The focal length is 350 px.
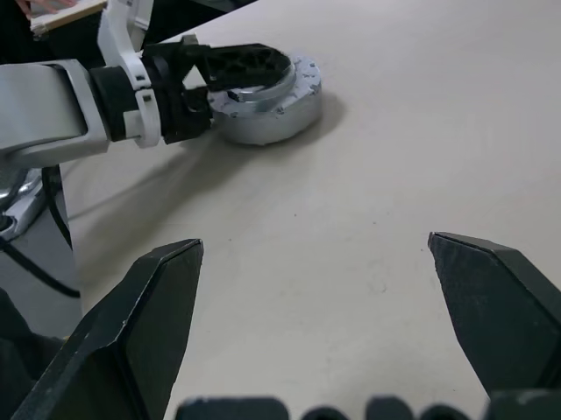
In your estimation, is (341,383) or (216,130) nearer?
(341,383)

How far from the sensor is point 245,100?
25.1 cm

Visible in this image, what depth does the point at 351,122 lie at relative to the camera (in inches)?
10.41

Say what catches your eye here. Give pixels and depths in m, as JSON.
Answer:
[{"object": "closed motor housing", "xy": [266, 97], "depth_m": 0.249}]

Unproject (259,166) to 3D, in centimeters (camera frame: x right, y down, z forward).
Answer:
(-1.2, -3.2, 25.9)

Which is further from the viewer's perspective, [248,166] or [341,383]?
[248,166]

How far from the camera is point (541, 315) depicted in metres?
0.061

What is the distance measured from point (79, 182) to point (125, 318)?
281 millimetres

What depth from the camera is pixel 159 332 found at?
0.070 m

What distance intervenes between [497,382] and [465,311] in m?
0.017

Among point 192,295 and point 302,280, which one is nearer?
point 192,295

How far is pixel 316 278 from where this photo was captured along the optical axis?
0.613 ft

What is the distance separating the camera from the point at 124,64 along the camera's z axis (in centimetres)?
21.6

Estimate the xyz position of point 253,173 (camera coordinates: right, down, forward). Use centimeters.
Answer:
(-1.6, -2.6, 25.5)

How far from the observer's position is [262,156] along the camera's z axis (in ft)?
0.877

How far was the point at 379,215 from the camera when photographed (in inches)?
8.00

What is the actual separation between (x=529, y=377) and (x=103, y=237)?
245 millimetres

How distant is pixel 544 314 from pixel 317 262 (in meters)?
0.134
